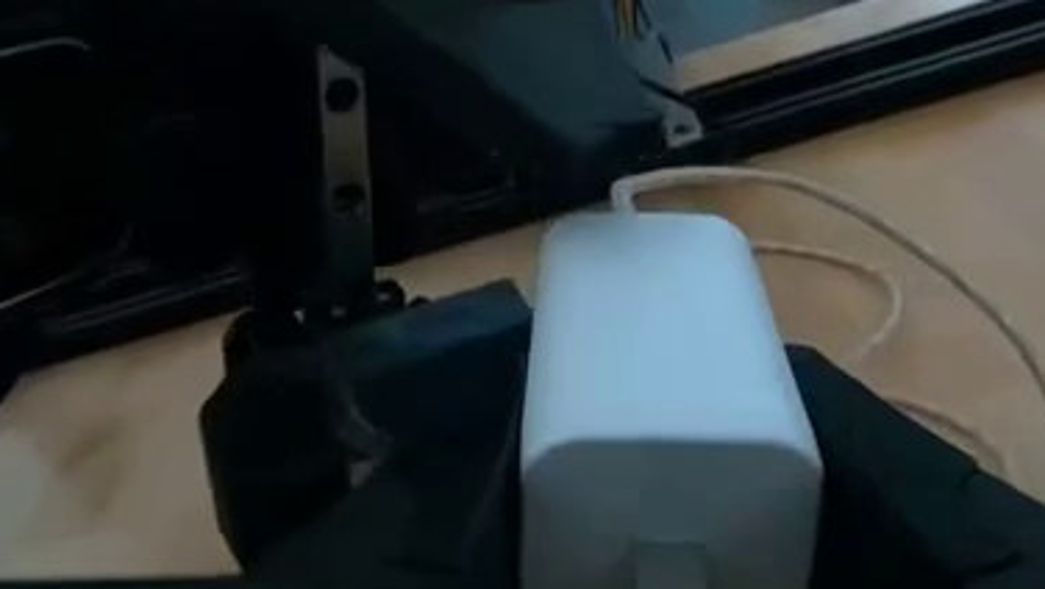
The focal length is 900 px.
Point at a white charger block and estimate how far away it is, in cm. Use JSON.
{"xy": [671, 459], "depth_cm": 6.7}
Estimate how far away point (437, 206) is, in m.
0.529
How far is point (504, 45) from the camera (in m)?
0.106
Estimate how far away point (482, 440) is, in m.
0.080
